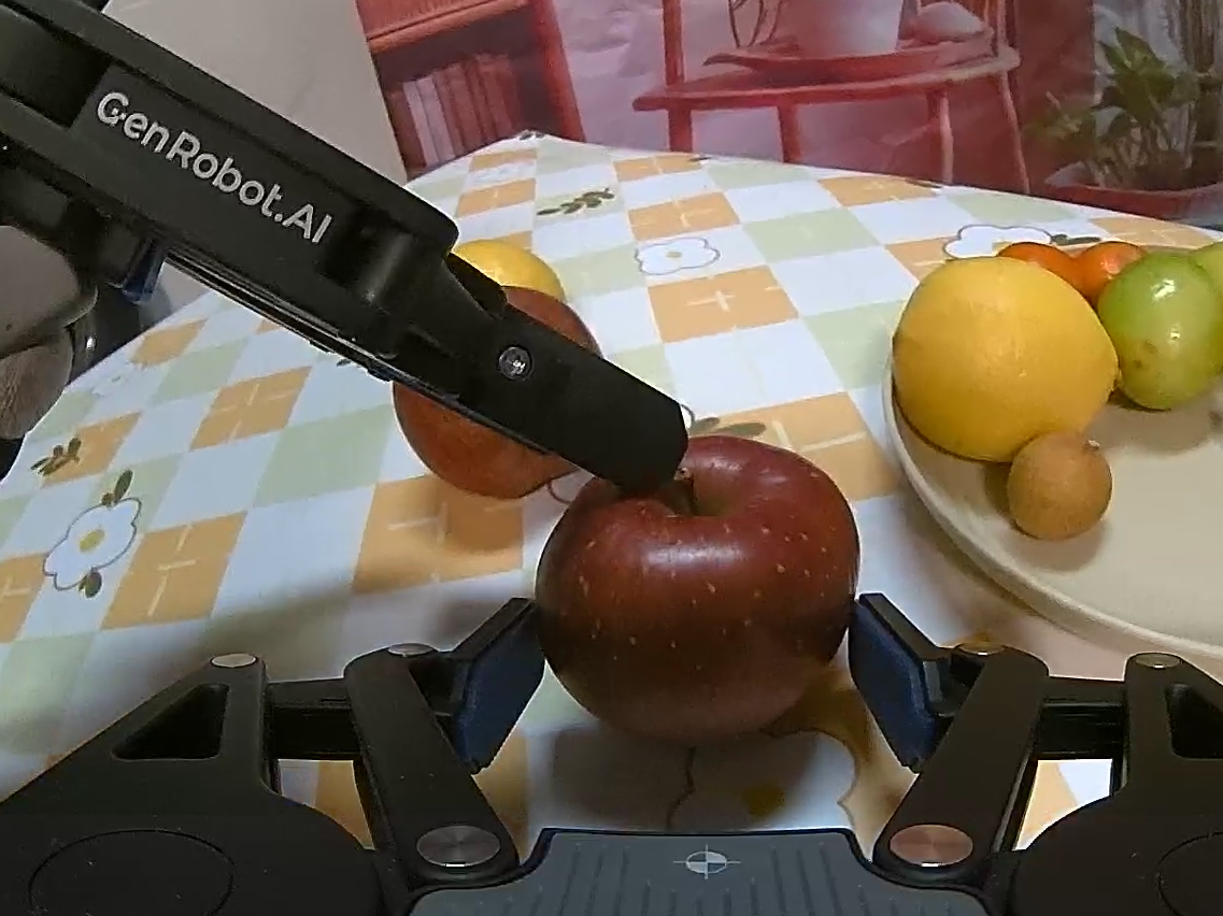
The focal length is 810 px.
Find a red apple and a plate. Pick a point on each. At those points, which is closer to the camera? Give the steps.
Red apple: pixel (694, 604), depth ≈ 11.9 cm
Plate: pixel (1208, 561), depth ≈ 17.4 cm
Compare the depths: 11.9 < 17.4
Closer: red apple
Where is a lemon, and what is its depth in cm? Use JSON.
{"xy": [1005, 357], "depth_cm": 19.1}
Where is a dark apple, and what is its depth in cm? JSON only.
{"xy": [467, 454], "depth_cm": 22.3}
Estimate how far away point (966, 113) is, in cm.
88.6
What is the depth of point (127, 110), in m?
0.073
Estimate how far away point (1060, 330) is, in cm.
19.0
